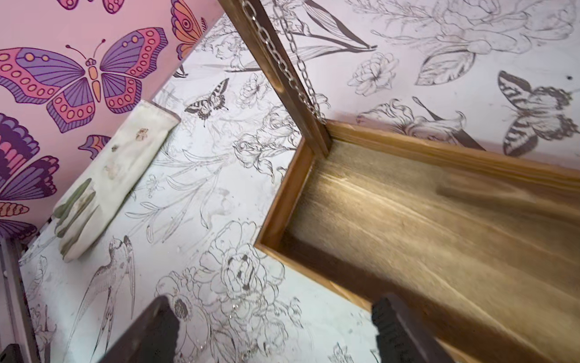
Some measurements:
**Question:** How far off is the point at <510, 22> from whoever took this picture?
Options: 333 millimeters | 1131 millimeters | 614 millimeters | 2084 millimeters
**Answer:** 333 millimeters

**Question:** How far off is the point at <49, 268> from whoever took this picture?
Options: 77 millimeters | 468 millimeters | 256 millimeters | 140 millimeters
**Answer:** 468 millimeters

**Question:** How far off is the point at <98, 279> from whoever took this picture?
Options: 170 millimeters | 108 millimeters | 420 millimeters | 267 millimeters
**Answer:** 420 millimeters

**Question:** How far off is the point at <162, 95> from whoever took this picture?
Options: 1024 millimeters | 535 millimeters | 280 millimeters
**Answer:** 535 millimeters

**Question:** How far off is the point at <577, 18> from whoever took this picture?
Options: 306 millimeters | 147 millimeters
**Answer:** 306 millimeters

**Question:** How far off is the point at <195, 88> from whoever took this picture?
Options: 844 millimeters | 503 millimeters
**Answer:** 503 millimeters

